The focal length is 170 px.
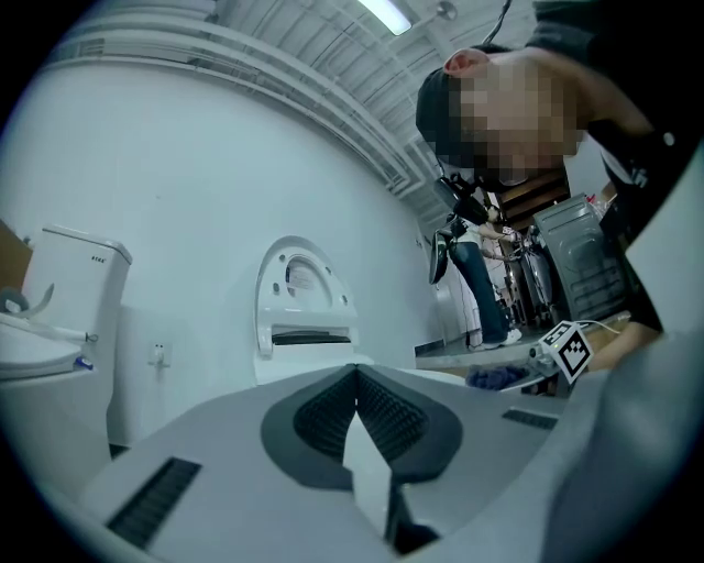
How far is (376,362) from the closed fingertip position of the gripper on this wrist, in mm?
1026

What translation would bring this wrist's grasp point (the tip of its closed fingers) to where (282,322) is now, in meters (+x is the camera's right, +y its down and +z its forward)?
(-0.222, 0.067, 0.367)

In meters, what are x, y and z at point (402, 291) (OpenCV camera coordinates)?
(0.477, 0.082, 1.549)

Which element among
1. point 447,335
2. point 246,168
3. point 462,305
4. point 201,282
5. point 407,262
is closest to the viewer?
point 201,282

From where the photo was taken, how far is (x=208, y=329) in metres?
0.47

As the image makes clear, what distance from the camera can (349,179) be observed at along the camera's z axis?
1.52 meters

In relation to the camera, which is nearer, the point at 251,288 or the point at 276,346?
the point at 276,346

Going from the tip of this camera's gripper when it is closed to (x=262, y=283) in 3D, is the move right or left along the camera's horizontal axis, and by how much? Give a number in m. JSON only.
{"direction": "left", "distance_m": 0.301}

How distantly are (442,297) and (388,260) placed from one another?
157.4cm

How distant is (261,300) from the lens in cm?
46.0

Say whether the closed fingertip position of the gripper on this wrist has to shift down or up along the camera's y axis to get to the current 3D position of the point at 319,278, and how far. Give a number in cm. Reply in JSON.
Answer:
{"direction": "up", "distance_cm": 7.5}

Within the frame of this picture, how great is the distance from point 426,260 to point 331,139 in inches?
83.81

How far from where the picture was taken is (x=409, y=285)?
1.73 meters

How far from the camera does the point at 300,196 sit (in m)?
0.98

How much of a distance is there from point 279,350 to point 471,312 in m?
5.35

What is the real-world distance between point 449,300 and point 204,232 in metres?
3.33

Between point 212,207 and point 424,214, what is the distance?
3.43 meters

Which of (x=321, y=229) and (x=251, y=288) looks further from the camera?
(x=321, y=229)

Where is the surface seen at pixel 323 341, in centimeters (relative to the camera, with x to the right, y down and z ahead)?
(-9.6, 19.7, 54.1)

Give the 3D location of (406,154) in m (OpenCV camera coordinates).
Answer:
(0.687, -1.640, 1.737)

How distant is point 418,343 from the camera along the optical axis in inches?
59.36

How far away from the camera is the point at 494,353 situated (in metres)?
0.94

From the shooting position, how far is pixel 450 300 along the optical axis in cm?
285.0

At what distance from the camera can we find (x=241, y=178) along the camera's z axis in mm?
712

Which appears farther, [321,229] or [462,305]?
[462,305]

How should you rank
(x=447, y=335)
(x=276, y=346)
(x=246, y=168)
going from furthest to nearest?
(x=447, y=335) → (x=246, y=168) → (x=276, y=346)

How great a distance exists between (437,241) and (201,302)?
1536 mm
